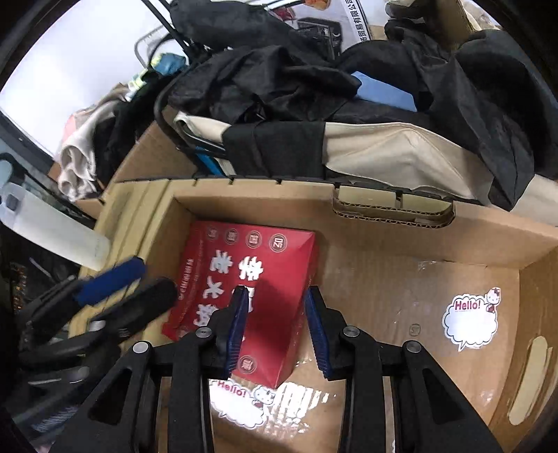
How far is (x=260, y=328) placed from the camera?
4.87 inches

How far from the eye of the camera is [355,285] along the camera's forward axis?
0.14 metres

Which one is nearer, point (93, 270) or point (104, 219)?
point (93, 270)

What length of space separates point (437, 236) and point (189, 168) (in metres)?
0.58

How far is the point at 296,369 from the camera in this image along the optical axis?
0.13 metres

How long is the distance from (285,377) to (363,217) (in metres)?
0.11

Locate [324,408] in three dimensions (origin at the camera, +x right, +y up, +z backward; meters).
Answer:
(0.036, -0.125, -0.115)

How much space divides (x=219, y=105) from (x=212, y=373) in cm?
35.7

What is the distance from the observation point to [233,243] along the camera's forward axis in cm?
15.1

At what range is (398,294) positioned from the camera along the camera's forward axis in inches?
5.12

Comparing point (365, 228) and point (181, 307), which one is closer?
point (365, 228)

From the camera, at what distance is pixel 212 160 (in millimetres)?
423

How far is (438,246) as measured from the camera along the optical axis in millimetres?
108

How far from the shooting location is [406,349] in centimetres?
6.2

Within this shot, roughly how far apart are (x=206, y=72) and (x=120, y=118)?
238 millimetres

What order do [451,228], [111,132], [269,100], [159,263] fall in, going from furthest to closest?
[111,132] → [269,100] → [159,263] → [451,228]

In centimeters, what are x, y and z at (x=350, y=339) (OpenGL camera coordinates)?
(2.9, -4.0, -7.3)

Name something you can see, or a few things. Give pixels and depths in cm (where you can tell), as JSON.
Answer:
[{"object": "red box", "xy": [273, 302], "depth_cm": 12.7}, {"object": "cardboard box", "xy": [400, 240], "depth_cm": 11.7}, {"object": "white bottle", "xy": [56, 227]}]
